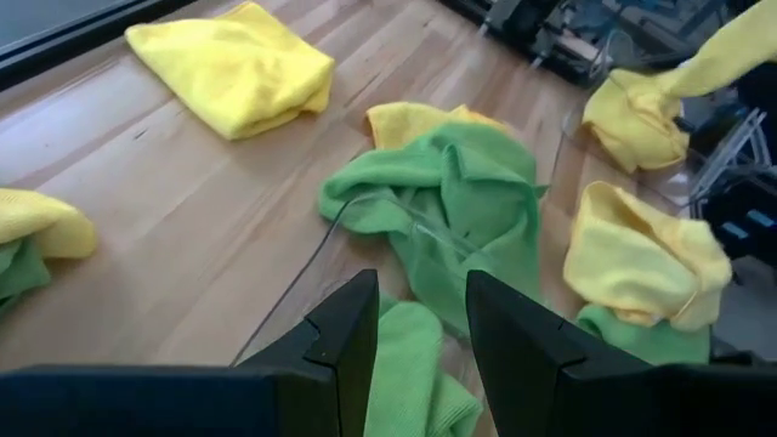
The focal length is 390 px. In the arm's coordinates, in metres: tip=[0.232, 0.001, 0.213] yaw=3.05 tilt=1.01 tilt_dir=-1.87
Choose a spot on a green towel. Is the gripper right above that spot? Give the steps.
Green towel: at (407, 363)
Going straight down, the gripper lands at: (307, 421)
Error right in the picture ≈ 0.052 m
Error up in the picture ≈ 0.028 m
Picture right, in the arm's axes = (cos(yaw), sin(yaw)) = (cos(3.05), sin(3.05)) = (-0.996, 0.091)
Picture up, in the arm's axes = (-sin(yaw), cos(yaw)) = (-0.091, -0.996)
Move = error right × picture right + error up × picture up = 0.052 × (-0.996, 0.091) + 0.028 × (-0.091, -0.996) = (-0.054, -0.023) m
Goal = tip + move = (0.232, 0.001) + (-0.054, -0.023) = (0.178, -0.022) m
Length of the move = √((-0.054)² + (-0.023)²) = 0.059 m
Lined up (within 0.02 m)? 0.059 ≥ 0.02, so no
